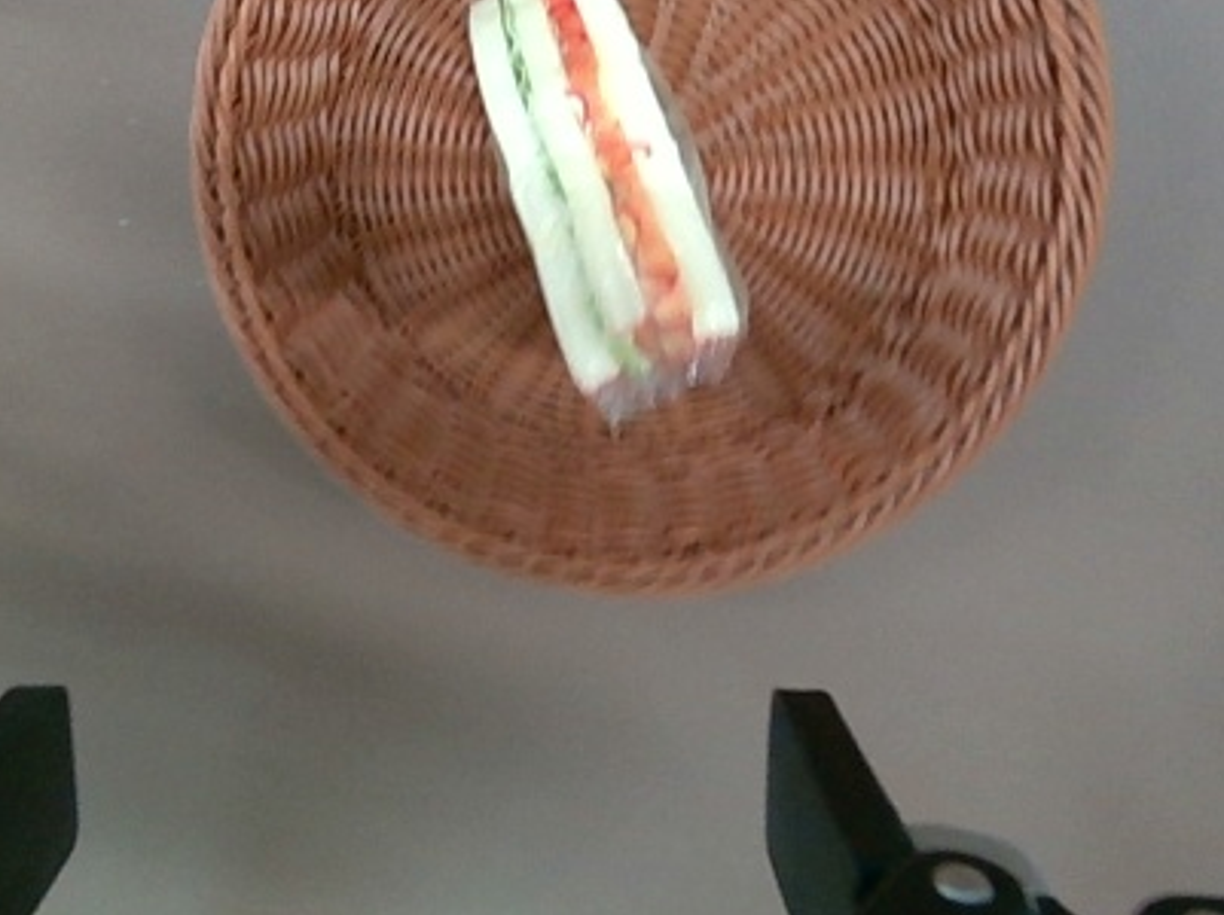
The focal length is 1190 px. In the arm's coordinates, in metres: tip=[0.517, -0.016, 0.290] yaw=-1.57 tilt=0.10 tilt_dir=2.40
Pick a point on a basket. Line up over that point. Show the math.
Basket: at (972, 282)
Spot straight below the gripper: (531, 288)
Gap right in the image ~ 0.152 m
Gap up in the image ~ 0.006 m
Image right, in the arm's axes = (cos(yaw), sin(yaw)) = (cos(-1.57), sin(-1.57)) = (0.001, -1.000)
Image up, in the arm's axes = (-sin(yaw), cos(yaw)) = (1.000, 0.001)
Move = gap right * image right + gap up * image up = 0.152 * (0.001, -1.000) + 0.006 * (1.000, 0.001) = (0.006, -0.152) m
Goal = tip + move = (0.517, -0.016) + (0.006, -0.152) = (0.523, -0.168) m
Distance to move = sqrt(0.006**2 + (-0.152)**2) = 0.152 m
Lined up before the move (within 0.02 m)? 0.152 >= 0.02, so no
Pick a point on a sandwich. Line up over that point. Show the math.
Sandwich: at (605, 175)
Spot straight below the gripper: (531, 288)
Gap right in the image ~ 0.026 m
Gap up in the image ~ 0.050 m
Image right, in the arm's axes = (cos(yaw), sin(yaw)) = (cos(-1.57), sin(-1.57)) = (0.001, -1.000)
Image up, in the arm's axes = (-sin(yaw), cos(yaw)) = (1.000, 0.001)
Move = gap right * image right + gap up * image up = 0.026 * (0.001, -1.000) + 0.050 * (1.000, 0.001) = (0.050, -0.026) m
Goal = tip + move = (0.517, -0.016) + (0.050, -0.026) = (0.567, -0.042) m
Distance to move = sqrt(0.050**2 + (-0.026)**2) = 0.056 m
Lined up before the move (within 0.02 m)? 0.056 >= 0.02, so no
